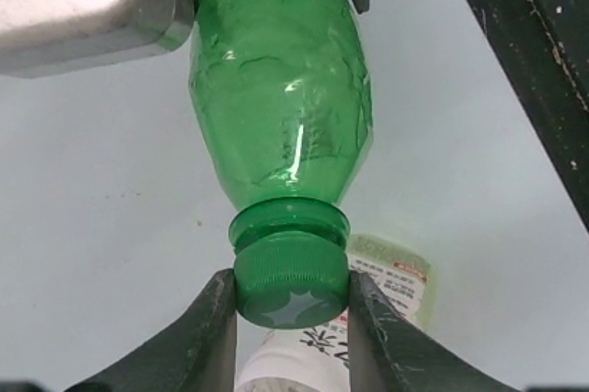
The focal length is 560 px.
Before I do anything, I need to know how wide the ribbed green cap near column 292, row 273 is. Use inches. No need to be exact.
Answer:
Around 1 inch.
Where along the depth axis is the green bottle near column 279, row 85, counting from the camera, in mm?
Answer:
Around 163 millimetres.
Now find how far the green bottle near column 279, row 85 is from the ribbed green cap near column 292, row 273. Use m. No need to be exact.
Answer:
Around 0.06 metres.
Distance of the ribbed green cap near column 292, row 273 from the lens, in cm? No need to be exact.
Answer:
Around 13 centimetres.
